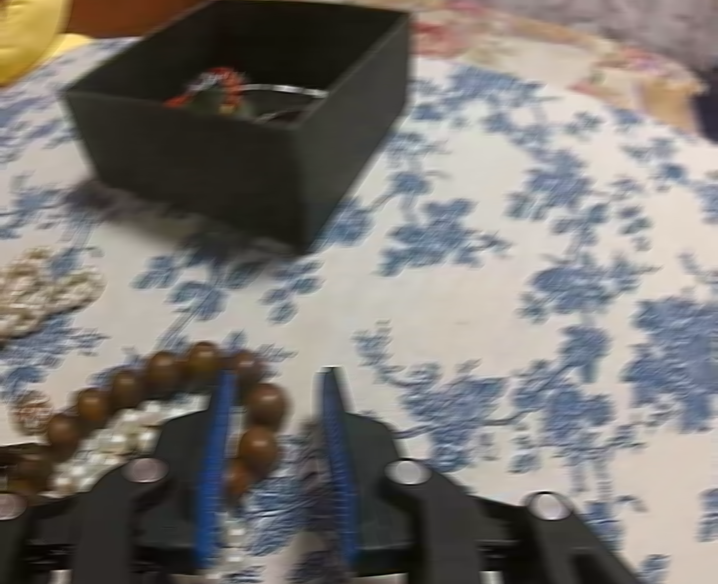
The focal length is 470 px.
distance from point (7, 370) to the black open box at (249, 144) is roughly 13 cm
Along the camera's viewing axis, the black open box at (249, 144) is 14 cm out.
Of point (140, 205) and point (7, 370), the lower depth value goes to point (7, 370).
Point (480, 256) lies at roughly 18 cm from the camera.
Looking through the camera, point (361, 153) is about 20 cm away.
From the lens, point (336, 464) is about 9 cm away.
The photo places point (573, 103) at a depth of 26 cm.
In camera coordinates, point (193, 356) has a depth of 14 cm.
